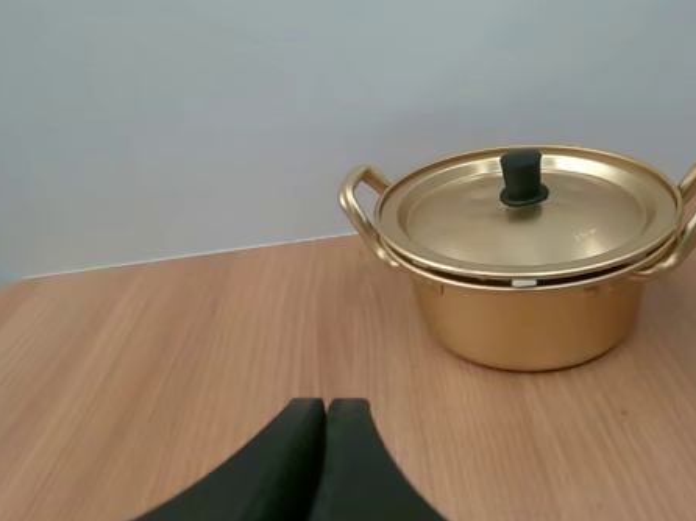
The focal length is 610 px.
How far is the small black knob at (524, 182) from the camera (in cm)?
32.5
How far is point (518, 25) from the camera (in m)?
0.424
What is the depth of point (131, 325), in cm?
43.1
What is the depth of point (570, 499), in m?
0.259
